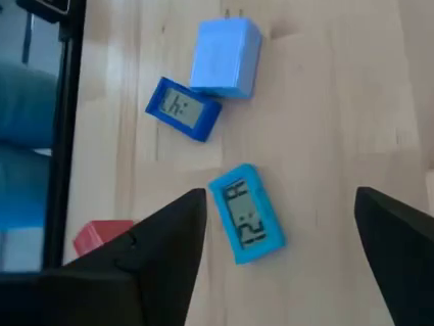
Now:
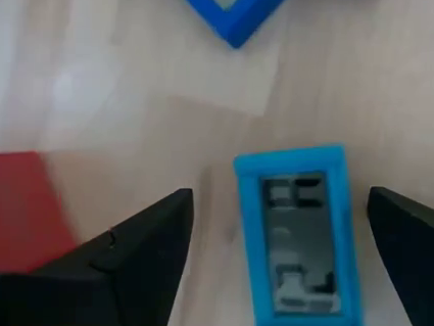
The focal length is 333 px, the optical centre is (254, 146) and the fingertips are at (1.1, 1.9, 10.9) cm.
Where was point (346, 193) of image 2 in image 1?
[255, 183]
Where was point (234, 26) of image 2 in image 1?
[197, 133]
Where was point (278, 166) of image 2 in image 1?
[226, 181]
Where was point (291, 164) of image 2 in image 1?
[231, 178]
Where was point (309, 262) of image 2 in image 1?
[250, 219]
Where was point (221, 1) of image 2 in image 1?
[190, 125]
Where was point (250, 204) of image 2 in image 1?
[220, 201]
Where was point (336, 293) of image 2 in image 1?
[264, 229]
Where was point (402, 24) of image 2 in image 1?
[266, 111]
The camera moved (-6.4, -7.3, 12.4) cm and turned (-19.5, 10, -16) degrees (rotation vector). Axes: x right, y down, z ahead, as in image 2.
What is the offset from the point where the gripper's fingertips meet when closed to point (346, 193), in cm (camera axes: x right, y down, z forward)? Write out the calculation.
In image 1: (255, 183)
Lens distortion: small
With the camera's turn undone = (255, 183) rotated by (19.5, -10, 16) degrees = (202, 59)
Parallax in x = 202 - 346 = -144 px
Pixels from centre = 202 - 254 = -52 px
Depth = (focal length · move right - pixels from centre · move ahead) / parallax = (333 · (-6.4) - (-52) · 12.4) / (-144) = (-2131.2 - (-644.8)) / (-144) = -1486.4 / (-144) = 10.3 cm
Right of the camera = (x - centre x) · depth / focal length = (346 - 254) · 10.3 / 333 = 2.8 cm
Down from the camera = (y - centre y) · depth / focal length = (193 - 146) · 10.3 / 333 = 1.5 cm
From the fingertips = (right, down, depth) - fingertips = (2.8, 1.5, 10.3) - (1.1, 1.9, 10.9) = (1.7, -0.4, -0.6) cm
Would the fingertips close on that exact spot? yes
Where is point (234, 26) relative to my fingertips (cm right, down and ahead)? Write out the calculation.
In image 1: (197, 133)
Lens distortion: small
With the camera's turn undone = (197, 133) rotated by (19.5, -10, 16) degrees = (151, -16)
Parallax in x = 151 - 234 = -83 px
Pixels from centre = 151 - 254 = -103 px
Depth = (focal length · move right - pixels from centre · move ahead) / parallax = (333 · (-6.4) - (-103) · 12.4) / (-83) = (-2131.2 - (-1277.2)) / (-83) = -854 / (-83) = 10.3 cm
Right of the camera = (x - centre x) · depth / focal length = (234 - 254) · 10.3 / 333 = -0.6 cm
Down from the camera = (y - centre y) · depth / focal length = (26 - 146) · 10.3 / 333 = -3.7 cm
From the fingertips = (right, down, depth) - fingertips = (-0.6, -3.7, 10.3) - (1.1, 1.9, 10.9) = (-1.7, -5.6, -0.6) cm
Would the fingertips close on that exact spot? no
